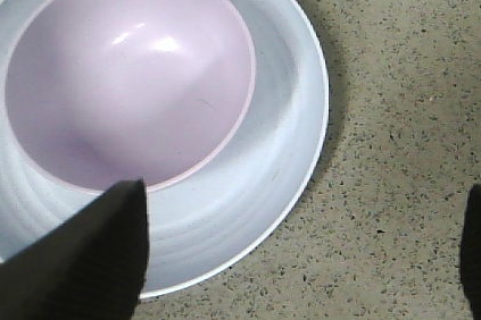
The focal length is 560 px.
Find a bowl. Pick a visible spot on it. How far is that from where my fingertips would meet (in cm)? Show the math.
Where the fingertips would meet: at (311, 222), depth ≈ 12.0 cm
Bowl: at (130, 81), depth ≈ 34.4 cm
Ahead = object depth - fingertip depth = 34.4 - 12.0 = 22.4 cm
Right of the fingertips ≈ -11.0 cm
Down from the fingertips ≈ -3.1 cm
Total distance = √(ahead² + right² + down²) = √(22.4² + (-11.0)² + (-3.1)²) = 25.1 cm
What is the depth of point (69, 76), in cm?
33.0
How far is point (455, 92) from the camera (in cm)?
36.2
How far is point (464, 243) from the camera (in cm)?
12.0
